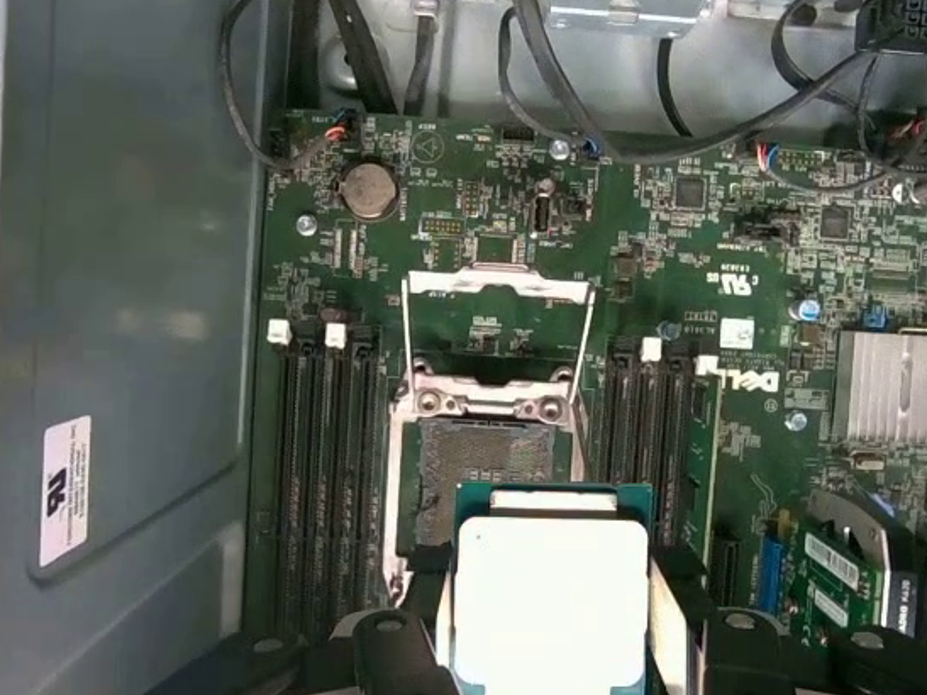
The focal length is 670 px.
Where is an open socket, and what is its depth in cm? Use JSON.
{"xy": [485, 461], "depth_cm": 25.9}
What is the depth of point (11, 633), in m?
0.134
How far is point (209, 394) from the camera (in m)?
0.225
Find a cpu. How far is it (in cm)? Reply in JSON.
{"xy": [543, 602], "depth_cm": 14.4}
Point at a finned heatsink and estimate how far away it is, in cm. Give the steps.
Location: (899, 389)
Edge pixels: (897, 442), (900, 334)
Span in the image = √((900 - 897)² + (442 - 334)²) = 108 px
Actual span ≈ 4.2 cm
Depth = focal length × actual span / span in the image = 670 × 4.2 / 108 = 26.1 cm
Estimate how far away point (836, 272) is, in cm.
26.6
